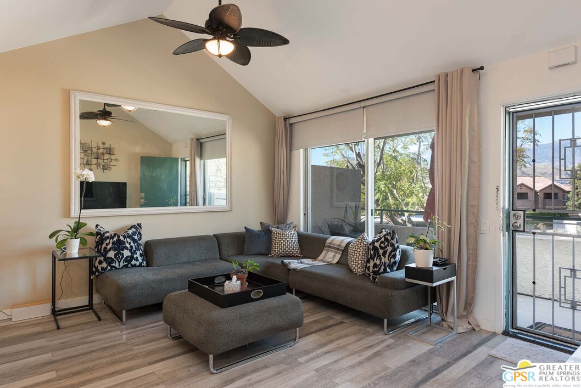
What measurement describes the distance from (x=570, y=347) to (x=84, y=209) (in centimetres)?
487

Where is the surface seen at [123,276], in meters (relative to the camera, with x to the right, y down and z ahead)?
(-1.68, 0.83, 3.63)

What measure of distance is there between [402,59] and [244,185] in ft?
9.26

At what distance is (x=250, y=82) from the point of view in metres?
5.30

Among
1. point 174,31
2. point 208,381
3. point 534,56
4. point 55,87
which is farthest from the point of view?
point 174,31

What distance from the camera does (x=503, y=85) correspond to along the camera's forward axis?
129 inches

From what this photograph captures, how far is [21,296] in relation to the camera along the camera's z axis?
3749 mm

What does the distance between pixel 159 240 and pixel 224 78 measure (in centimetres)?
248

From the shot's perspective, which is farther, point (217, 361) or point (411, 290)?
point (411, 290)

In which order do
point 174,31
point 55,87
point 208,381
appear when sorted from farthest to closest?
point 174,31
point 55,87
point 208,381

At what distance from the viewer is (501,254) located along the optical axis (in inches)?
130

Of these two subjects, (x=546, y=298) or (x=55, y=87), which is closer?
(x=546, y=298)

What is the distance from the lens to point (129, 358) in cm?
282

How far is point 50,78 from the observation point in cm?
388

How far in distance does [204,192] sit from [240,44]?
96.8 inches

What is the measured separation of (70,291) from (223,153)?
252cm

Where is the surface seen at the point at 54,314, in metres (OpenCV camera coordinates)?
(-2.42, 1.24, 3.70)

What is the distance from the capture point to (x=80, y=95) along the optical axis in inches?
158

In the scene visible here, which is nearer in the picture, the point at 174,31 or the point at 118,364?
the point at 118,364

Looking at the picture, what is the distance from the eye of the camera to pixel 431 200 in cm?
391

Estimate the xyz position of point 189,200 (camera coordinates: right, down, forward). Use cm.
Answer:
(-136, 9, 487)

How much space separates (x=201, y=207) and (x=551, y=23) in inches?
164

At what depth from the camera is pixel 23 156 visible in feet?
12.2
